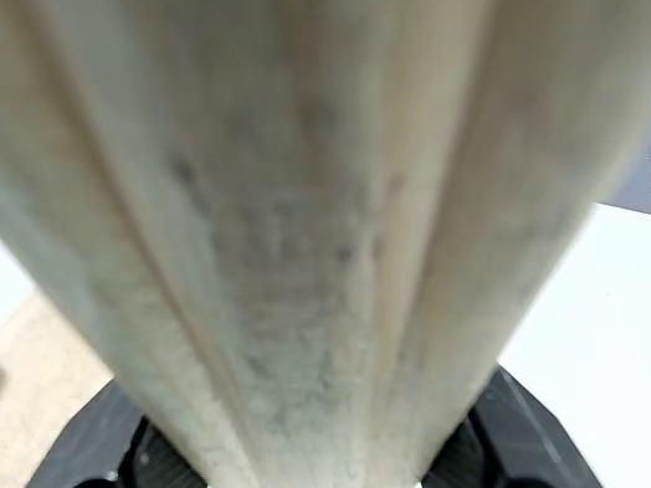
How much distance separates the camera from point <502, 345> in mm?
55

How much distance separates the camera from point <365, 460> in mm?
61

How much distance separates the camera from point <234, 102> in mm?
36

How much distance separates the camera from point <629, 458> in mm?
173

How much distance separates the camera from point <352, 212> in mm?
40

How much distance separates the camera from point <165, 149> in mm?
37

Measure how far point <502, 345> and point <295, 445> are from each other. [mm]
36

